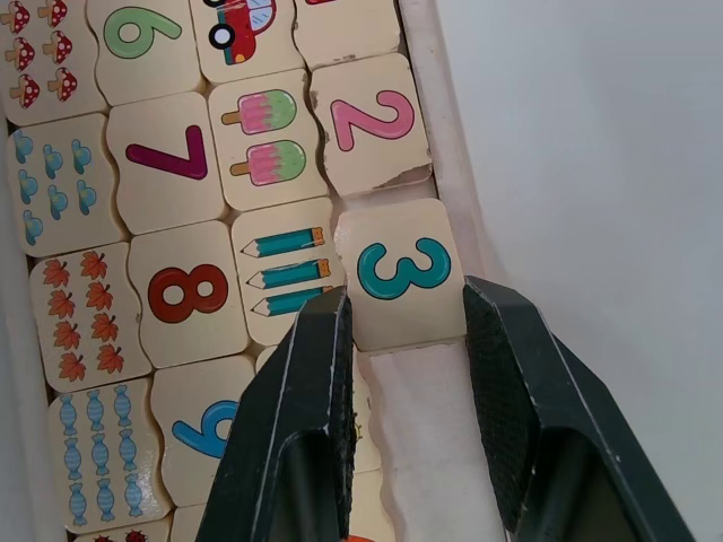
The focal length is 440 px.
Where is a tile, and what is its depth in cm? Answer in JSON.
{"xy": [367, 112], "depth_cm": 11.6}
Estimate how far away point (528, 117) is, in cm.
11.6
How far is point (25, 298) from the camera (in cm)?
11.9
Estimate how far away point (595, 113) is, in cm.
11.6
